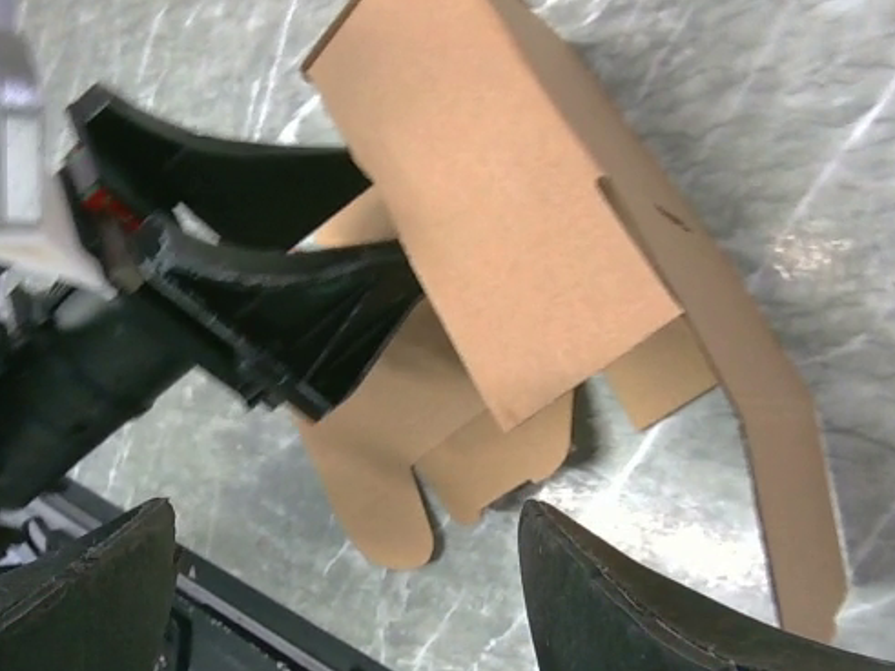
the brown box at (565, 265) from gripper fingertips	9 cm.
